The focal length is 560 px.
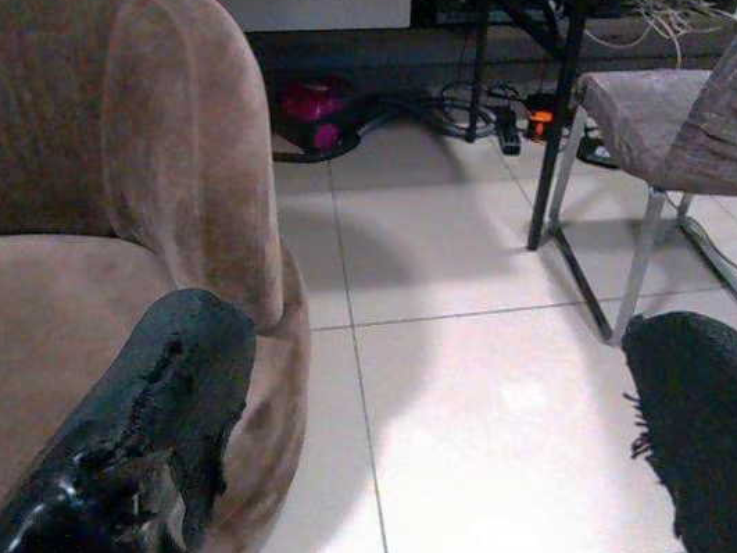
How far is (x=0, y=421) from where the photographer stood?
0.568 m

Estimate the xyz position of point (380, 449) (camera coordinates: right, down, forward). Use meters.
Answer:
(0.022, 0.295, 0.964)

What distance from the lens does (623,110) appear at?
39.49 inches

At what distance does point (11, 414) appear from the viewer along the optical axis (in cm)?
57.5

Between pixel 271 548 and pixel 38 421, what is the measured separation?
0.418m

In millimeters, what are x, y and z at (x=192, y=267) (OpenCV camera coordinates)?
(-195, -10, 638)

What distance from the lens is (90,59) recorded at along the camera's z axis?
28.57 inches

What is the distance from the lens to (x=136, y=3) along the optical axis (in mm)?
707

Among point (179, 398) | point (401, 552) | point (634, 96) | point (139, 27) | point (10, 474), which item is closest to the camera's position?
point (179, 398)

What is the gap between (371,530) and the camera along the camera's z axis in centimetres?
86.0

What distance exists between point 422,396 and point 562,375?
281mm

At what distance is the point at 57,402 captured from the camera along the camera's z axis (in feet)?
1.930

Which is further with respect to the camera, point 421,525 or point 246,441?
point 421,525

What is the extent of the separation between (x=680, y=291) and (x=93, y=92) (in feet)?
3.986

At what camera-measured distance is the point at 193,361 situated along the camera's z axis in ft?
0.254

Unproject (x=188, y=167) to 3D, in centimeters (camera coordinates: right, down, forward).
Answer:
(-19.1, -11.6, 60.8)

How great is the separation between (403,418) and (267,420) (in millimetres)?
402

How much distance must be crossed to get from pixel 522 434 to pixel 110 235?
748 mm

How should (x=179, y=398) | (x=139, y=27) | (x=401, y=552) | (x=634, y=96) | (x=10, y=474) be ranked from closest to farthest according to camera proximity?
(x=179, y=398)
(x=10, y=474)
(x=139, y=27)
(x=401, y=552)
(x=634, y=96)

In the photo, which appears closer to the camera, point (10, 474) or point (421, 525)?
point (10, 474)

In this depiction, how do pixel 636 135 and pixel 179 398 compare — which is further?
pixel 636 135

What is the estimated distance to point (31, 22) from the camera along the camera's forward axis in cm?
73.5

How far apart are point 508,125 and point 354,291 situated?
0.817m
